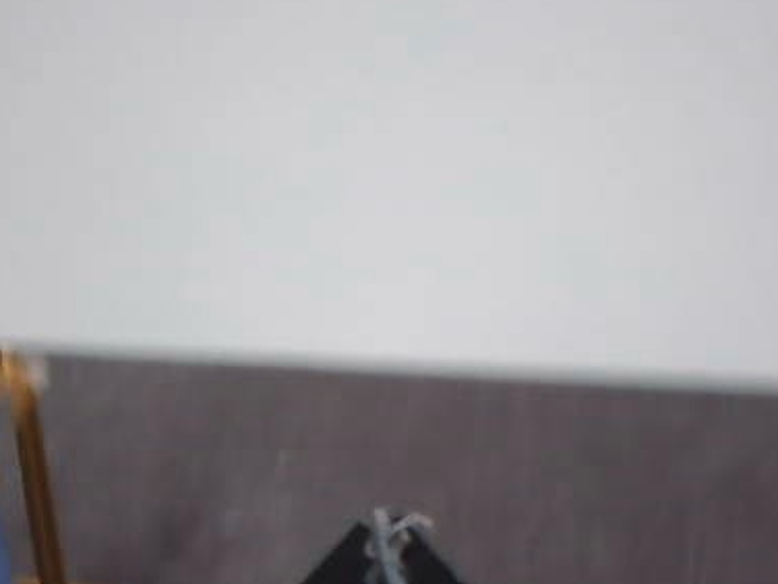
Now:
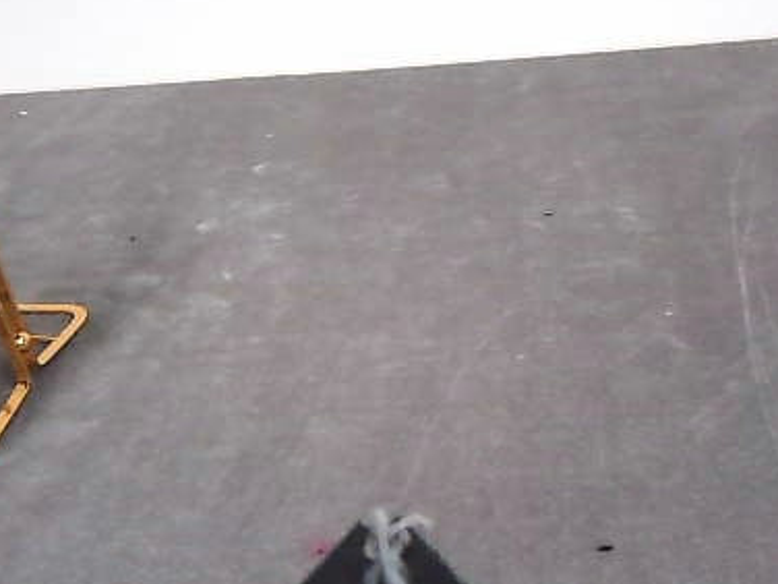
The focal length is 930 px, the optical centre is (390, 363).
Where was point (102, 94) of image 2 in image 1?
[150, 356]
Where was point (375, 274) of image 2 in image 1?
out of view
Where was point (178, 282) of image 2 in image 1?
[203, 580]
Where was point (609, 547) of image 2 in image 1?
out of view
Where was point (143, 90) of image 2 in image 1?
[187, 356]
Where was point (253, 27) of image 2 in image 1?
[290, 317]
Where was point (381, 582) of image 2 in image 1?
on the gripper
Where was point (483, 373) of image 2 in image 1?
out of view
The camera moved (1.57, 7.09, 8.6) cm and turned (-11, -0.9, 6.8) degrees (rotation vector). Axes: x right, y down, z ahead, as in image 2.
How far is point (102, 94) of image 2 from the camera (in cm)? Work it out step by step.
Same point in image 1: (150, 356)
Lens distortion: small
With the camera's turn undone = (150, 356) rotated by (11, 0.9, -6.8) degrees = (152, 204)
Disparity in y = 204 - 94 = 110 px
Pixels from centre = 204 - 363 = -159 px
Depth = (focal length * move down - pixels from centre * move ahead) / disparity = (930 * 7.09 - (-159) * 8.6) / 110 = (6593.7 - (-1367.4)) / 110 = 7961.1 / 110 = 72.4 cm
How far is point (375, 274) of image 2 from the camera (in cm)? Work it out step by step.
Same point in image 1: out of view, so can't triangulate
Depth ~ 44.8 cm
